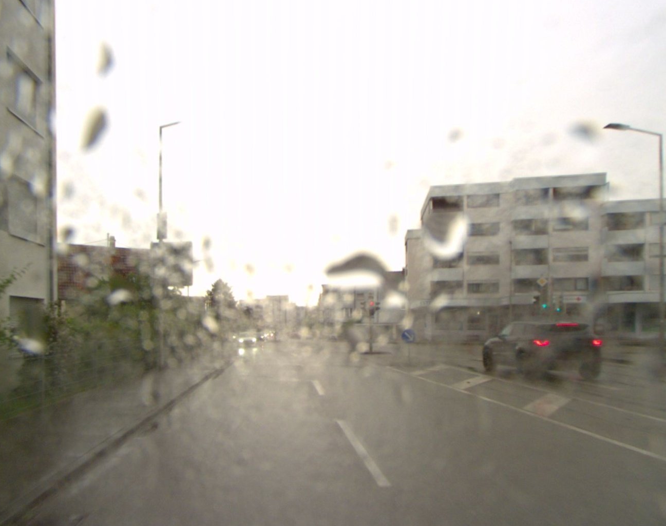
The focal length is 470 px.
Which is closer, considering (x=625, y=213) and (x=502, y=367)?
(x=502, y=367)

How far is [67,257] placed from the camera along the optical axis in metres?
36.2

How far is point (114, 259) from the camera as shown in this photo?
1484 inches

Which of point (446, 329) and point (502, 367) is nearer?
point (502, 367)

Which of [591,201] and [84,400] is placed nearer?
[84,400]

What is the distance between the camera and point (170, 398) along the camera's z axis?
9.58 metres

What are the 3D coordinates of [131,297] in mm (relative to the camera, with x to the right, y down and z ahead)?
(-14122, 2390, 30881)

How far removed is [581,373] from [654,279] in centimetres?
3851

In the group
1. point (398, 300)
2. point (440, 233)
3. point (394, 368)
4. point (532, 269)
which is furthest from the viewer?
point (398, 300)

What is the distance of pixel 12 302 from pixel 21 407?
3155mm

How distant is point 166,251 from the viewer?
15442mm

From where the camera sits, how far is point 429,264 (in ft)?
170

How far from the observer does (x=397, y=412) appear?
8740 mm

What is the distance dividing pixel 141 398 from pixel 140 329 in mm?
5943

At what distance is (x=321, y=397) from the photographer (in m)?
10.5

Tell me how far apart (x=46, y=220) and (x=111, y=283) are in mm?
22590

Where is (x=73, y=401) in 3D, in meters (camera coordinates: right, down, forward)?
(-5.37, 2.83, 8.74)

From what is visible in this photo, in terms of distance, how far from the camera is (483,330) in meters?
47.0

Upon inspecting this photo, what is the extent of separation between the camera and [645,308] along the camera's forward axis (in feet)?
129

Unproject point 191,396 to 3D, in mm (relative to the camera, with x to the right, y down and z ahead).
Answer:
(-3507, 3256, 10787)

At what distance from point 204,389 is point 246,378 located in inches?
104

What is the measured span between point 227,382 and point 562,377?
9.02 m

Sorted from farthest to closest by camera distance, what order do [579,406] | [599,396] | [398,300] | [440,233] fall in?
[398,300] > [440,233] > [599,396] > [579,406]
